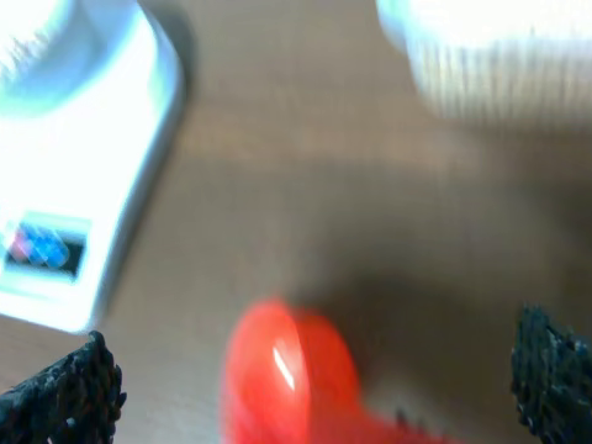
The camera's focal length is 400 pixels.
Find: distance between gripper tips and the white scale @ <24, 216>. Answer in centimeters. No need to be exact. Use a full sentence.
The Euclidean distance from the gripper fingertips to the white scale @ <24, 216> is 23 cm.
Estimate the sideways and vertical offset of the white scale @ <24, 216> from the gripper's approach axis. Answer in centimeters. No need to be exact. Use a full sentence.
The sideways and vertical offset from the gripper's axis to the white scale @ <24, 216> is 17 cm to the left and 3 cm down.
